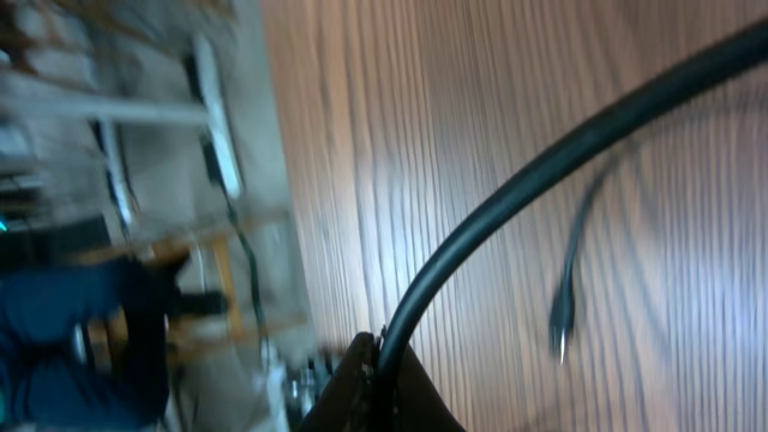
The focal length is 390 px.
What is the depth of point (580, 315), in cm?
23.6
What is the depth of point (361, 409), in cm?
6.4
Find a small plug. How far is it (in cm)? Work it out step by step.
Position in the image: (564, 304)
Opposite edges: (562, 283), (562, 363)
Apparent size = 363 − 283 = 80 px
Physical size ≈ 5.2 cm
Depth = focal length × physical size / apparent size = 390 × 5.2 / 80 = 25.4 cm
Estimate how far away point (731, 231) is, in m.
0.19
